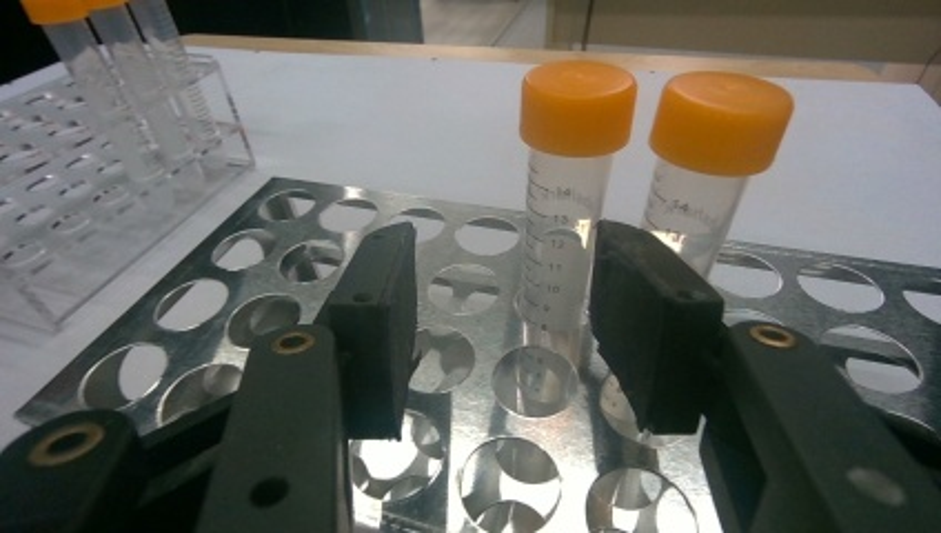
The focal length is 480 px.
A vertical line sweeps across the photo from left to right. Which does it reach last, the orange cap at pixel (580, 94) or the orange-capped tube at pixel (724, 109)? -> the orange-capped tube
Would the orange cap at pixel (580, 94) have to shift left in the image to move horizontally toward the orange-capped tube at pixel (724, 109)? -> no
